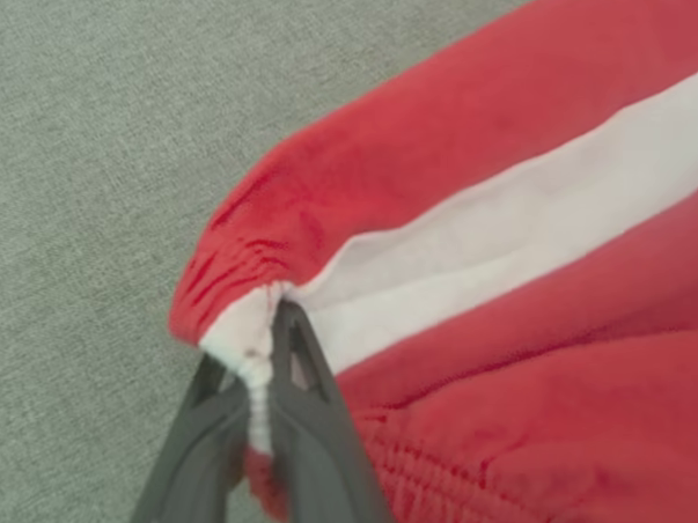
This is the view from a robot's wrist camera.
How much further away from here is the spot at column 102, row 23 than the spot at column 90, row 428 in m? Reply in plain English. It's 0.070m deeper.
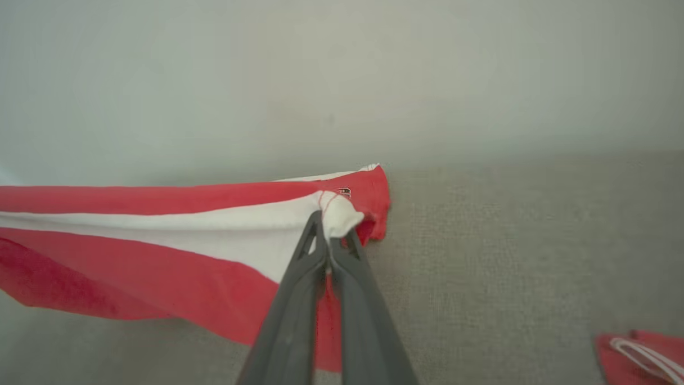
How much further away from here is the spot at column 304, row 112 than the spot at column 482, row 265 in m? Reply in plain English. It's 0.244m deeper.
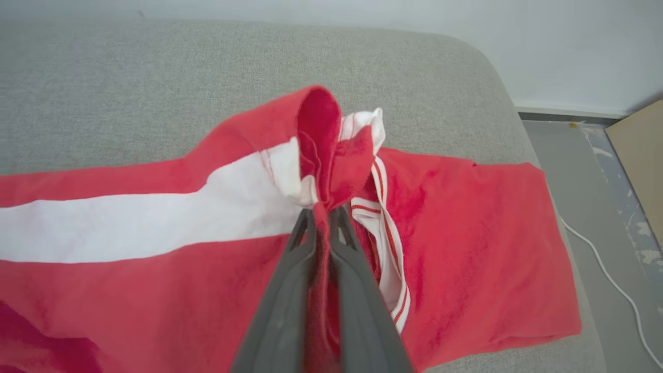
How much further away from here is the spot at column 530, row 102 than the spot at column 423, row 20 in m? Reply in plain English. It's 0.224m deeper.
